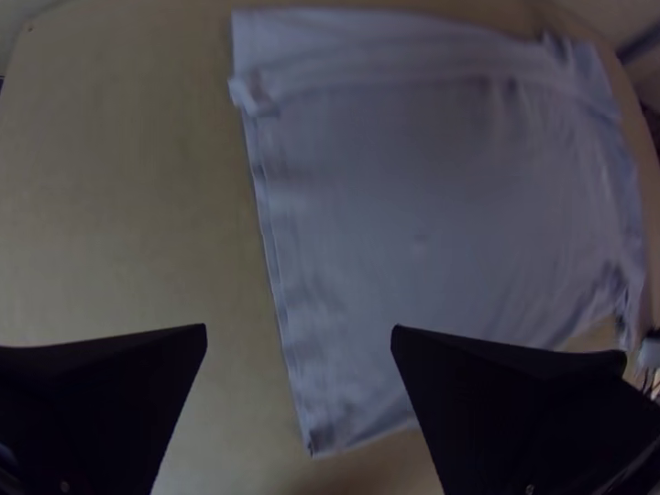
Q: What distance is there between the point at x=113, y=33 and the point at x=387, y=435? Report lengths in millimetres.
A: 489
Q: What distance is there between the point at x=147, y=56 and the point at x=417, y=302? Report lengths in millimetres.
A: 339
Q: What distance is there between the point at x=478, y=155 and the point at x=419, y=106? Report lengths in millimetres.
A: 74
